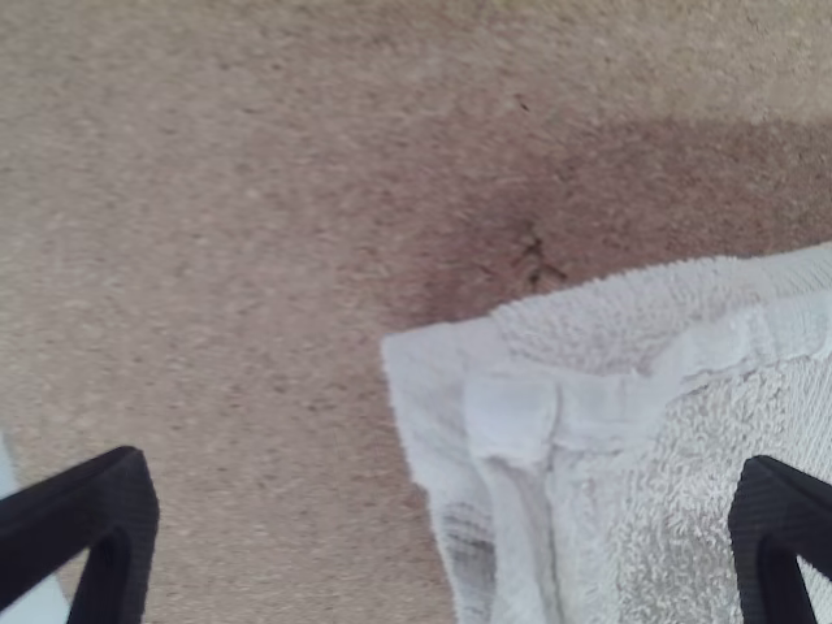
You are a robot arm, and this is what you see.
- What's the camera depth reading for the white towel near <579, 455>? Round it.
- 13 centimetres
